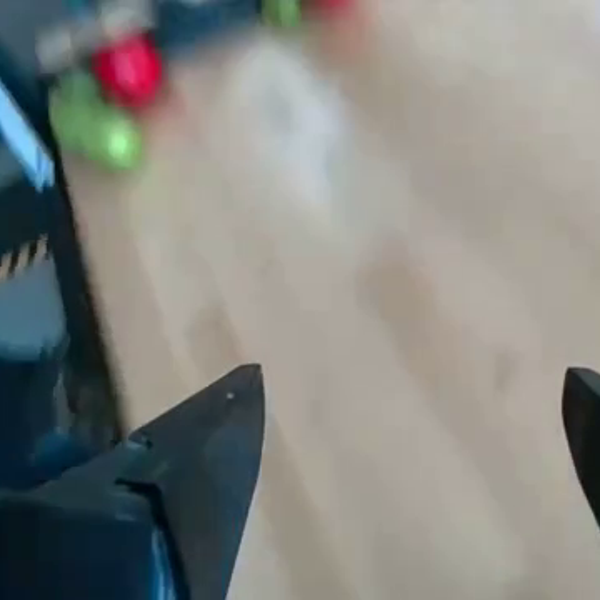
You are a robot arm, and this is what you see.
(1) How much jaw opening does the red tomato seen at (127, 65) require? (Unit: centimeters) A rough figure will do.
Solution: Close to 7 centimeters.
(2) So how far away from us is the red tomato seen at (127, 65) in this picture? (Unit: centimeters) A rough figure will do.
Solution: The depth is 57 centimeters.
